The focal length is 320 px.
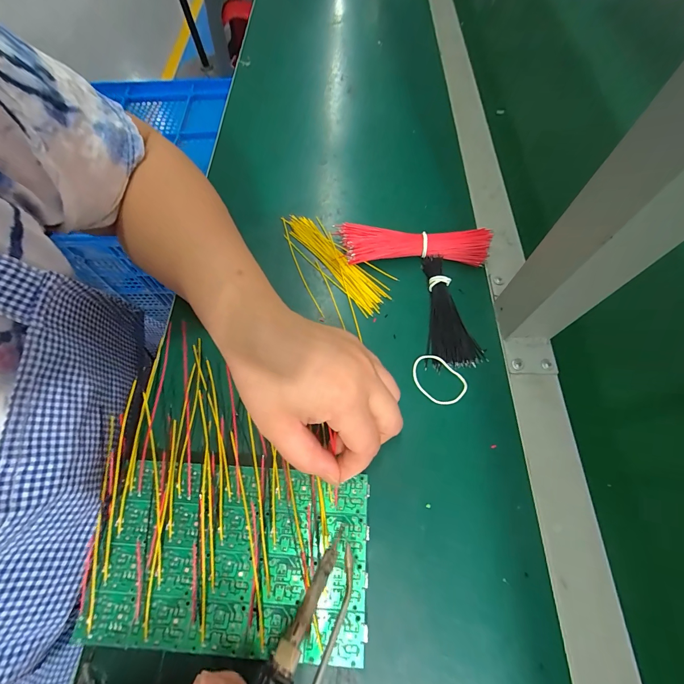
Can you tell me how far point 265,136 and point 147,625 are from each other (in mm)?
1798

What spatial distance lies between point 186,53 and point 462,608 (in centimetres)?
287.9

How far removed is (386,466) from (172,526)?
0.496ft

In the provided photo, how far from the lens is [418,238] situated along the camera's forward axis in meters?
0.30

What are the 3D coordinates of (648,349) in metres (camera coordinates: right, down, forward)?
(0.528, 0.013, 0.549)

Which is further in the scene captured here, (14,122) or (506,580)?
(506,580)

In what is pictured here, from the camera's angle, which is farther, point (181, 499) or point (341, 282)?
point (341, 282)

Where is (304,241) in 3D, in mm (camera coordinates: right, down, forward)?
(-38, -103, 328)

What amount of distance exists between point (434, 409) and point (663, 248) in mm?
164

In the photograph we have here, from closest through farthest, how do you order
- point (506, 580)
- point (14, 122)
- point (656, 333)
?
point (14, 122)
point (506, 580)
point (656, 333)

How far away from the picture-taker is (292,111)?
1.33 meters

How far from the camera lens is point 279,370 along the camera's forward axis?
0.18 metres

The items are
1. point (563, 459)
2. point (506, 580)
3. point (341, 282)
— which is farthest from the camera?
point (341, 282)

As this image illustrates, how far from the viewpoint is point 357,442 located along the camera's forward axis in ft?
0.61

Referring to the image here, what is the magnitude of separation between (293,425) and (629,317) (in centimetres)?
61.6

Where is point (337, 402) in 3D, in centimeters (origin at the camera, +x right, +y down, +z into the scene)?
(-0.2, 3.3, 17.5)

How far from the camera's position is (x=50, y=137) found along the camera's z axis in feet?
0.62

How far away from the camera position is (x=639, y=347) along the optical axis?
554 mm

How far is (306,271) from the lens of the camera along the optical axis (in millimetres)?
313

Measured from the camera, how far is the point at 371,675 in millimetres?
191

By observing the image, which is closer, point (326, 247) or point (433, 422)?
point (433, 422)

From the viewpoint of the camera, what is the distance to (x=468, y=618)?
0.659ft
